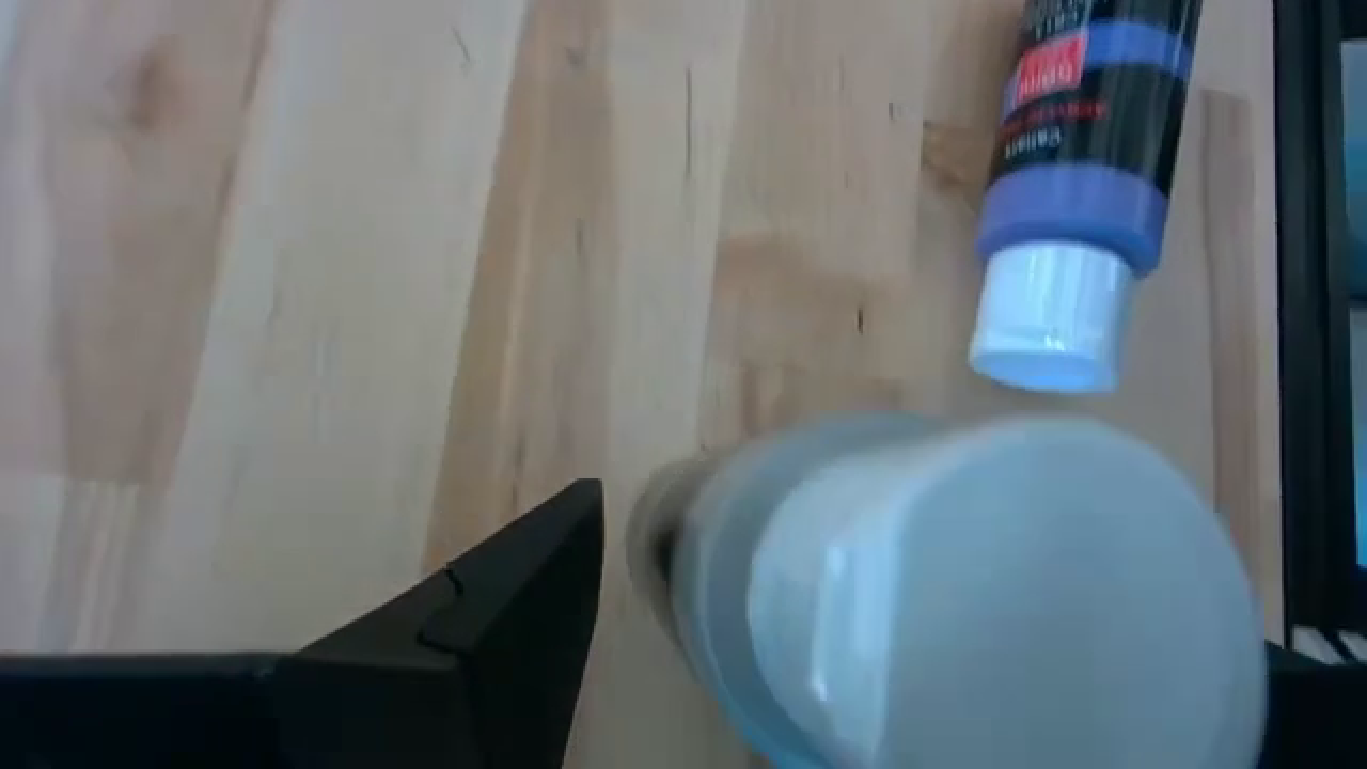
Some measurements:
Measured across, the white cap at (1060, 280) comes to 3cm.
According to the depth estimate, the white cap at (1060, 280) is 12cm from the camera.
